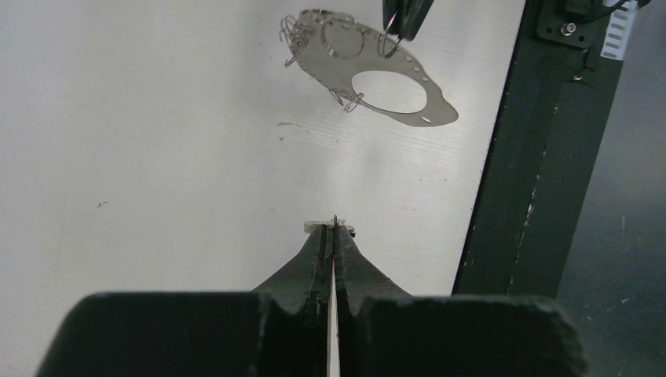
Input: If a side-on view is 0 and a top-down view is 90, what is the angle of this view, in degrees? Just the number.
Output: 82
